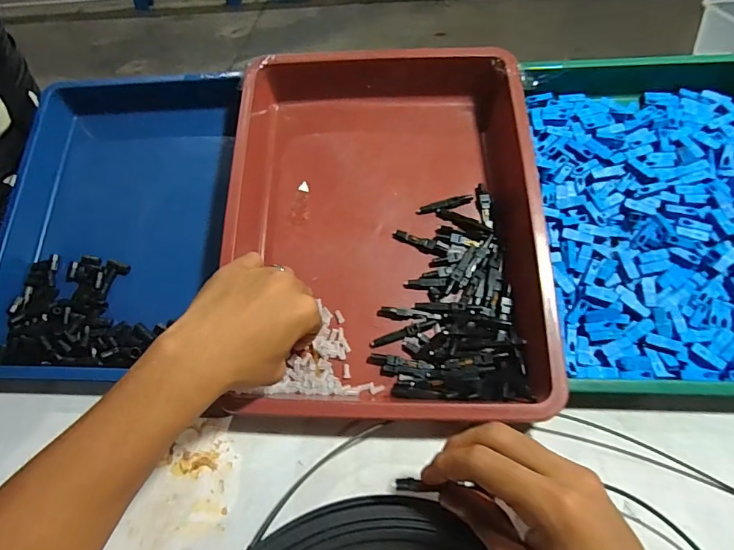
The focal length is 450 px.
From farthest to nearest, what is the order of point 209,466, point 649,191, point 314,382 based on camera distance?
point 649,191, point 314,382, point 209,466

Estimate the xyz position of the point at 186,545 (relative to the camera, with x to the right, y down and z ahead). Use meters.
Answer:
(-0.124, 0.185, 0.295)

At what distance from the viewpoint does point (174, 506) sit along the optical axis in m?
0.312

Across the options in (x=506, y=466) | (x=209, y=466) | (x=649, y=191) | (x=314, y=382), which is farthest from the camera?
(x=649, y=191)

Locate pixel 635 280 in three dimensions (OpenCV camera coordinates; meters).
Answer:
(0.226, 0.005, 0.404)

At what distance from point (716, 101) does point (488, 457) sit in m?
0.439

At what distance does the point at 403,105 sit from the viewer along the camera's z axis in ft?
1.572

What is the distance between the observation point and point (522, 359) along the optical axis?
37.0 centimetres

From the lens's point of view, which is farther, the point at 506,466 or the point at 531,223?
the point at 531,223

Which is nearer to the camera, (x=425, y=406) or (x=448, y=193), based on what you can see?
(x=425, y=406)

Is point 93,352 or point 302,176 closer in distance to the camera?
point 93,352

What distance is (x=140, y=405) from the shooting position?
0.762ft

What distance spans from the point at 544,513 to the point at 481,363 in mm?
155

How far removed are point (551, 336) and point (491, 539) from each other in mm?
156

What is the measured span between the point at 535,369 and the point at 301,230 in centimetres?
23.7

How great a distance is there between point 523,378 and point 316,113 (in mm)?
330

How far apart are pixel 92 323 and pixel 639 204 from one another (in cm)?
51.0

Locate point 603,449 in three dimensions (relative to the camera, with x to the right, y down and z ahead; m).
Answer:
(0.175, 0.131, 0.353)

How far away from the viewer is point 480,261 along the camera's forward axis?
40.9 cm

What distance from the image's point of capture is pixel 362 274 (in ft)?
1.379

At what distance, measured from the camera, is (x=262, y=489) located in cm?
32.2

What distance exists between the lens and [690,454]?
350 millimetres

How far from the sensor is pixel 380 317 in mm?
401
